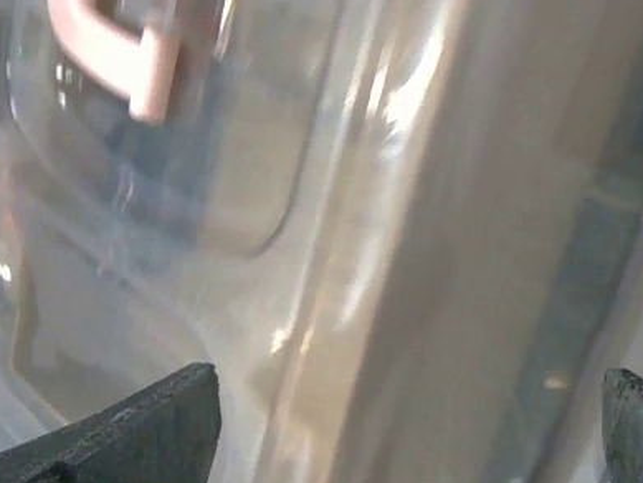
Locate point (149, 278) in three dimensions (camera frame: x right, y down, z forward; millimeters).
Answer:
(-47, 11, 210)

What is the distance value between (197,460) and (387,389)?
5.0cm

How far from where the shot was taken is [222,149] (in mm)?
184

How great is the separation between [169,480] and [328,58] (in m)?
0.09

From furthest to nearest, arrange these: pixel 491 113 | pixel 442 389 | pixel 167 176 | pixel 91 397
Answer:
pixel 91 397, pixel 167 176, pixel 442 389, pixel 491 113

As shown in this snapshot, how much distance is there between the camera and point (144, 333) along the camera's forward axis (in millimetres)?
216

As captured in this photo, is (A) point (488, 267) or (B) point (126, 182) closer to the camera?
(A) point (488, 267)

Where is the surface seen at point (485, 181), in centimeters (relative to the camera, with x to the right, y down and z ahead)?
(3.6, -1.3, 15.6)

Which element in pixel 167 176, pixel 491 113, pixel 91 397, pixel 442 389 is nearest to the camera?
pixel 491 113

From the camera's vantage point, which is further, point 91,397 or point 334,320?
point 91,397

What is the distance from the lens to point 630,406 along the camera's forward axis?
0.378 feet

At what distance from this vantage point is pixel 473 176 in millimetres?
154

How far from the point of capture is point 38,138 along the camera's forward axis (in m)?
0.24

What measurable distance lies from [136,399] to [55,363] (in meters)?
0.14

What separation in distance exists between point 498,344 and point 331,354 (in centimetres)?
4.8

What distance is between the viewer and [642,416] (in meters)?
0.11

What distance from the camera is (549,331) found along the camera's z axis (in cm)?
19.2

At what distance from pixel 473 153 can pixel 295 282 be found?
0.05 m

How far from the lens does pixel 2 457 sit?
100mm

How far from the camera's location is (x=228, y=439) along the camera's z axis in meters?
0.19

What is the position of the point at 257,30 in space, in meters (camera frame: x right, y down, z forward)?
(-0.014, -0.048, 0.173)

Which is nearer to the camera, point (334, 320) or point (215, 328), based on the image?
point (334, 320)

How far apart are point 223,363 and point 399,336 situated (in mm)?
52
